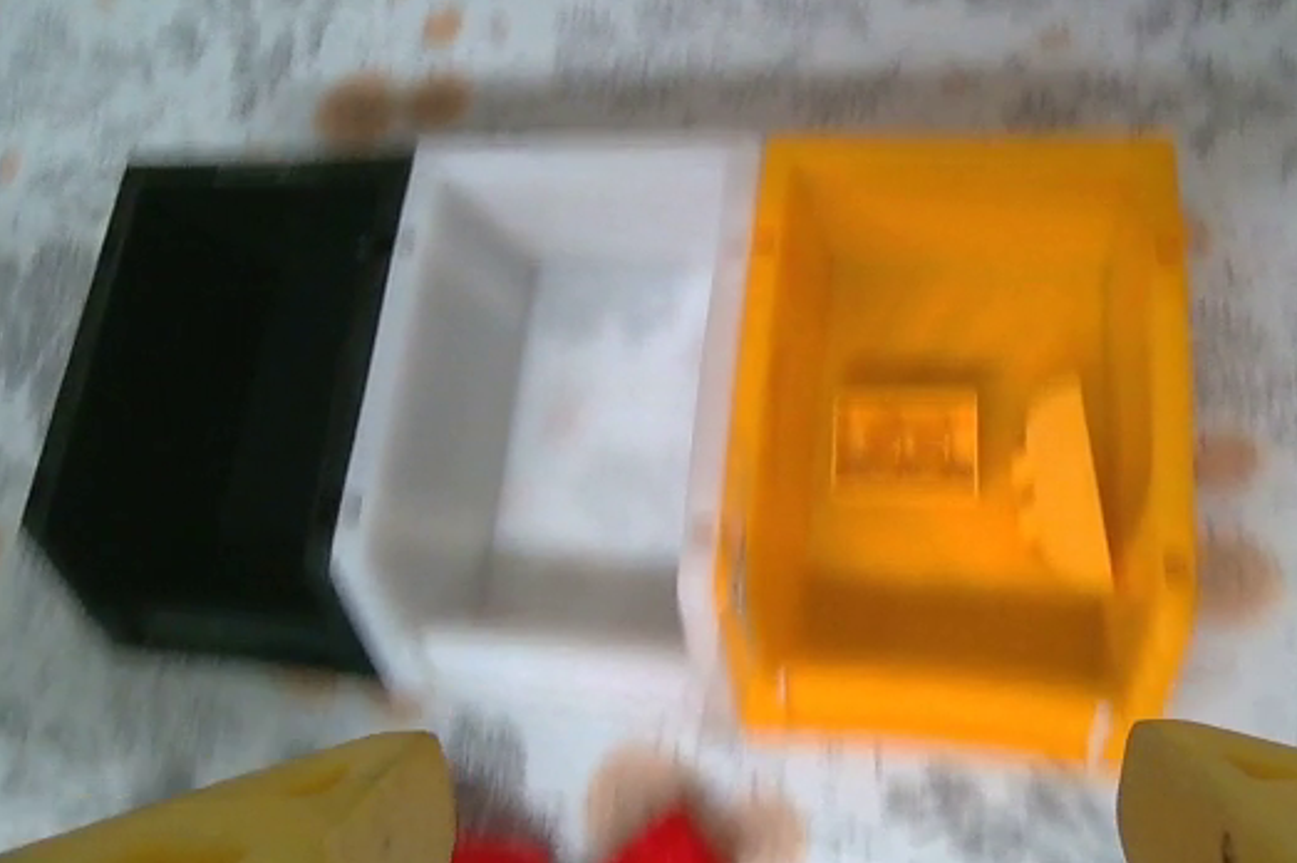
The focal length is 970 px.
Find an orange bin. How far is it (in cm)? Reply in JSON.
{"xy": [951, 569], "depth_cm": 32.6}
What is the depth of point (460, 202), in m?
0.334
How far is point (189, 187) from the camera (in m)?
0.346
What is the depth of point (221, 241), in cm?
38.3
